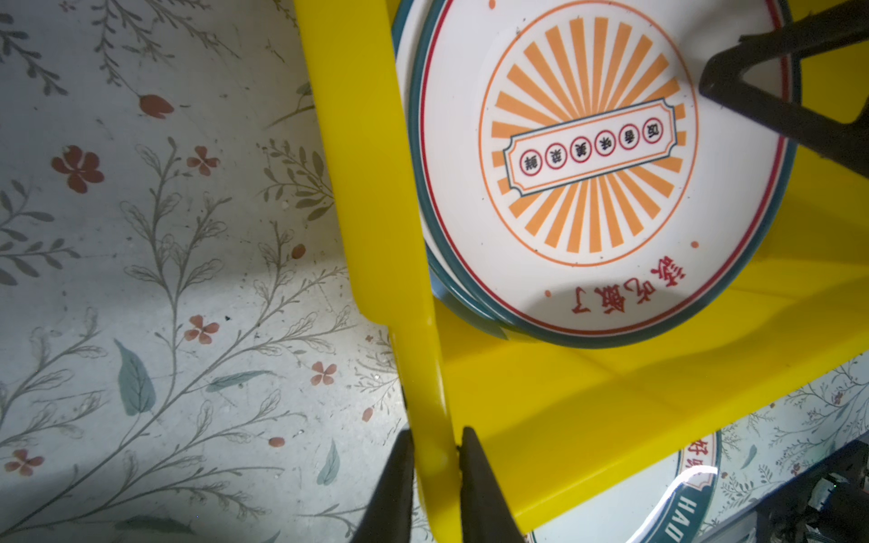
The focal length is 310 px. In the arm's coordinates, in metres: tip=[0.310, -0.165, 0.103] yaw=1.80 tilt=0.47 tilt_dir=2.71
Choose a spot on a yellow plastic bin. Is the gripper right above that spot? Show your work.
Yellow plastic bin: pixel (575, 417)
Spot straight below the gripper: (432, 448)
Gap right in the image ≈ 0.068 m
Gap up in the image ≈ -0.010 m (measured parallel to the ground, though from here the point appears above the landing spot)
Image right, in the arm's axes = (cos(yaw), sin(yaw)) = (cos(1.80), sin(1.80)) = (-0.227, 0.974)
Image up, in the arm's axes = (-sin(yaw), cos(yaw)) = (-0.974, -0.227)
Move = gap right × image right + gap up × image up = 0.068 × (-0.227, 0.974) + (-0.010) × (-0.974, -0.227) = (-0.006, 0.069) m
Target = tip + move = (0.310, -0.165) + (-0.006, 0.069) = (0.304, -0.096) m
Length of the move = √((-0.006)² + 0.069²) = 0.069 m
Lined up (within 0.02 m)? 0.069 ≥ 0.02, so no
